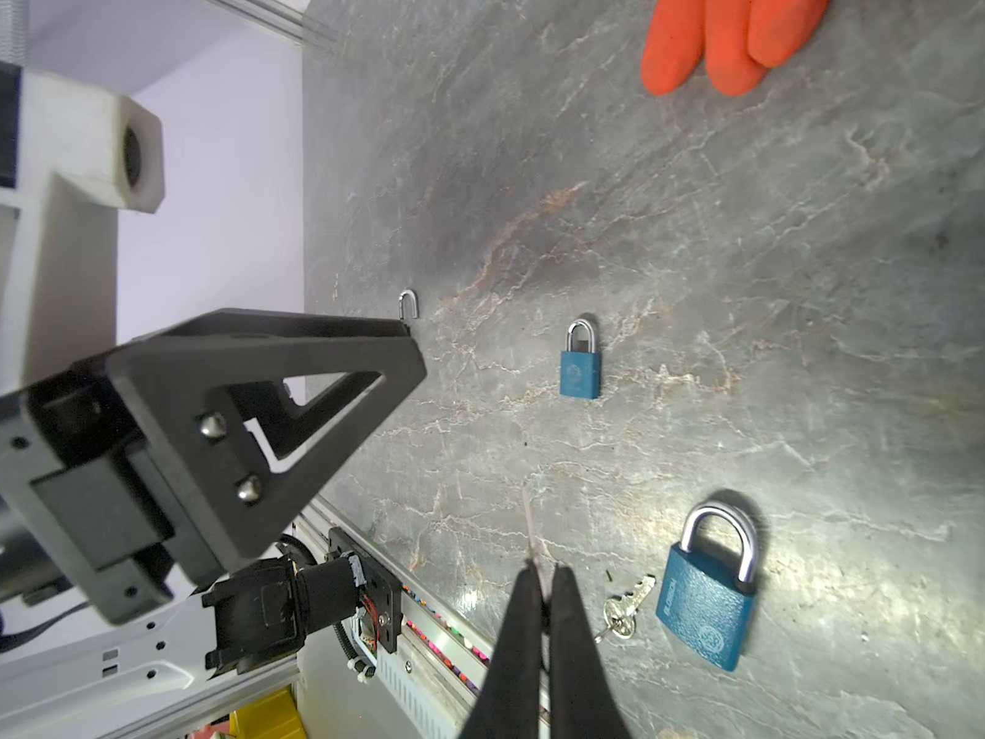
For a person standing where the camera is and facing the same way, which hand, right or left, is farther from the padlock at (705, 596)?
Left
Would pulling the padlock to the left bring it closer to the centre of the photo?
Yes
